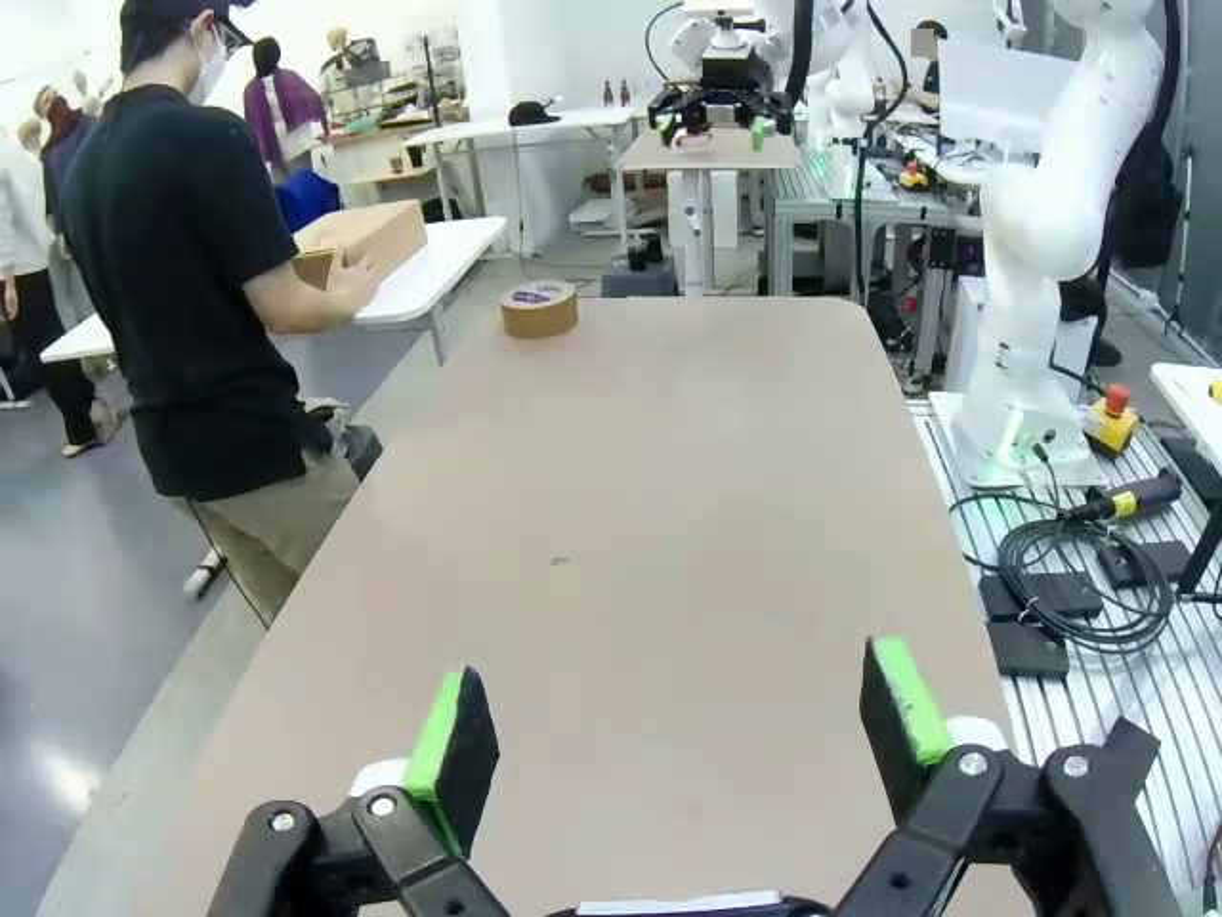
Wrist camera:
I need the width of the tape roll.
Answer: Roughly 0.11 metres
Please tell me whether the white side table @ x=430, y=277 or the tape roll is farther from the camera.
Answer: The white side table
In three-dimensional space, how far apart are the cardboard box @ x=365, y=237 and the tape roll @ x=539, y=308?
Answer: Roughly 0.51 metres
